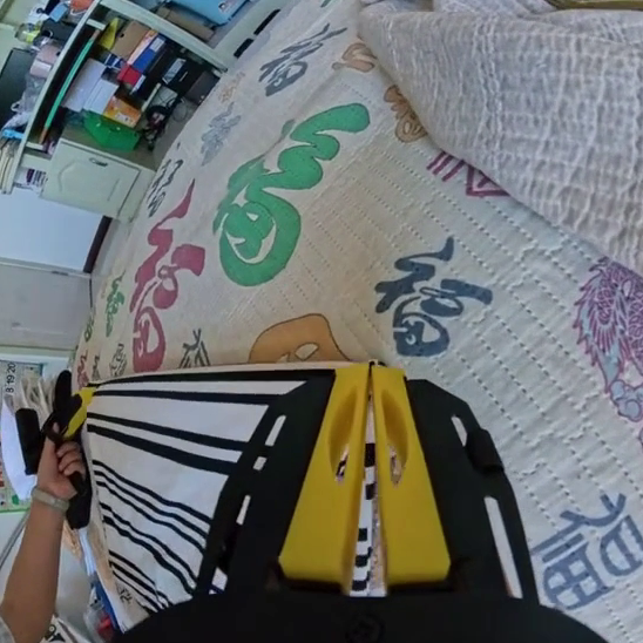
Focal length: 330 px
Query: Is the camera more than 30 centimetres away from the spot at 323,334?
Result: No
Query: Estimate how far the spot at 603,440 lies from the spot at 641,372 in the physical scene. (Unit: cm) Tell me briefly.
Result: About 3.4 centimetres.
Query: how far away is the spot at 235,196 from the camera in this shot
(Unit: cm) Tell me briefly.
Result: About 28.8 centimetres.
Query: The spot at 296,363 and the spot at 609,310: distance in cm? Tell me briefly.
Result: The distance is about 18.0 centimetres.
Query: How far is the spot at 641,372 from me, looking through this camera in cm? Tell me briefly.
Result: Its depth is about 9.4 centimetres.
